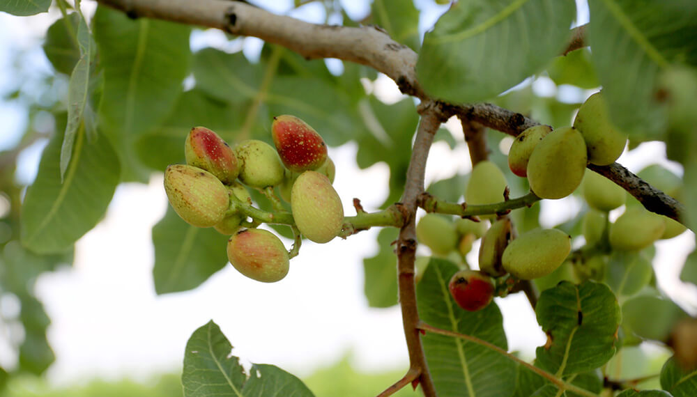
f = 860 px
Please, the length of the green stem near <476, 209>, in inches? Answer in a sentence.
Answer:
At full length, the green stem near <476, 209> measures close to 1.4 in.
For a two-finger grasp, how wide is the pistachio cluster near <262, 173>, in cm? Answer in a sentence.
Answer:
The pistachio cluster near <262, 173> is roughly 4.9 cm across.
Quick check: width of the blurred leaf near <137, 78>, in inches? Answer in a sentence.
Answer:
The estimated width of the blurred leaf near <137, 78> is 1.3 in.
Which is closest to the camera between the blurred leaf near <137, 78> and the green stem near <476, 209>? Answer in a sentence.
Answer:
Out of the blurred leaf near <137, 78> and the green stem near <476, 209>, closest to the camera is the green stem.
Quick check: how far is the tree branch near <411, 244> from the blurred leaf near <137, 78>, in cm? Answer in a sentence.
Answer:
The tree branch near <411, 244> and the blurred leaf near <137, 78> sit about 16.5 cm from each other.
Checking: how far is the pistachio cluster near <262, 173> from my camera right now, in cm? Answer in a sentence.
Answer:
Looking through the camera, the pistachio cluster near <262, 173> is about 24.6 cm away.
